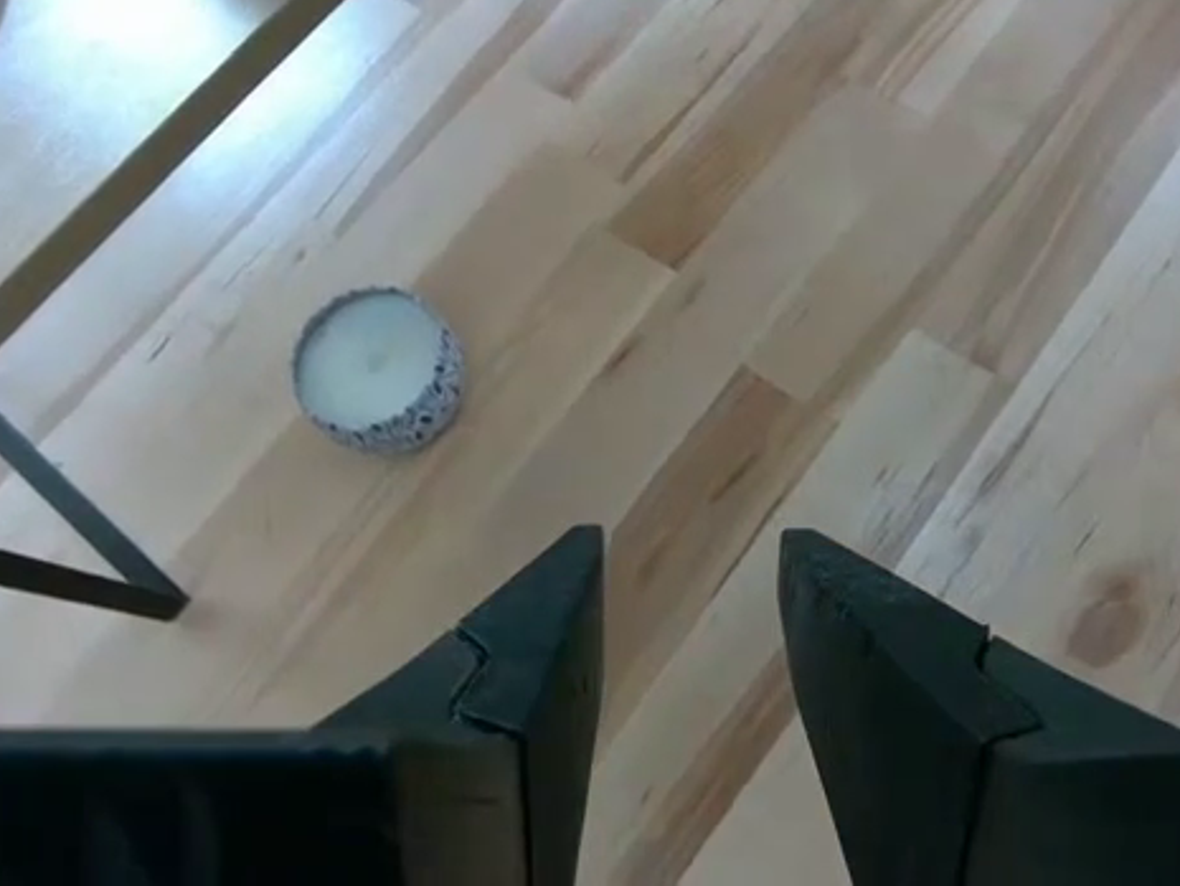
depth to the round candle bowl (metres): 0.305
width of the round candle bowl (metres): 0.065
